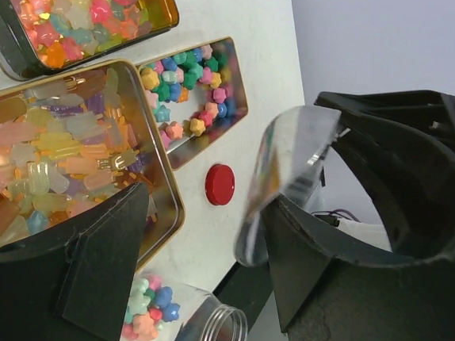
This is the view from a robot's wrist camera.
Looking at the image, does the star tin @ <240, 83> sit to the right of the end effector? yep
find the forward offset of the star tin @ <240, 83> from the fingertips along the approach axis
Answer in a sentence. In the gripper's forward direction, the gap from the tips to the star tin @ <240, 83> measures 30.8 cm.
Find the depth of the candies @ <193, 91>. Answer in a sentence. The distance between the lens and the candies @ <193, 91> is 43.2 cm.
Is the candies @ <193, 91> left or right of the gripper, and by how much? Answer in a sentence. The left-right offset of the candies @ <193, 91> with respect to the end effector is 2.8 cm to the left.
